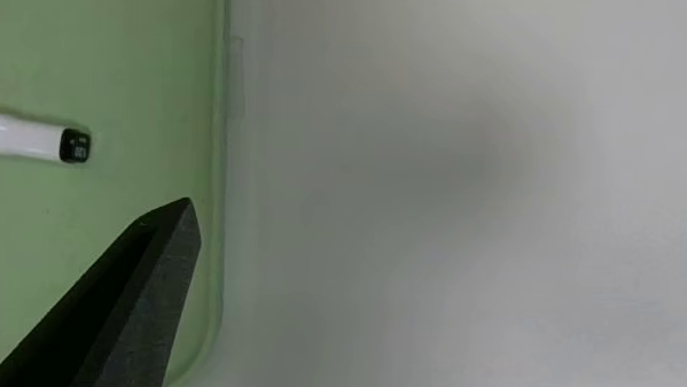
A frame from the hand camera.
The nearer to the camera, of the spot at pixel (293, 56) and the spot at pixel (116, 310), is the spot at pixel (116, 310).
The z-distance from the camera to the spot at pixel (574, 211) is 27.0 centimeters.
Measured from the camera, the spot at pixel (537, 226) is 27.2 centimeters away.
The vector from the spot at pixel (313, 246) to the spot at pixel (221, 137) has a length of 5.5 centimeters.
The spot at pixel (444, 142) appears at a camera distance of 28.1 centimeters.
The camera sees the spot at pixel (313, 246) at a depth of 28.8 centimeters.
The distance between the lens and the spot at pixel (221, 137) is 29.5 centimeters.
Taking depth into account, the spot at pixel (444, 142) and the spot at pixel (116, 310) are 20.2 centimeters apart.
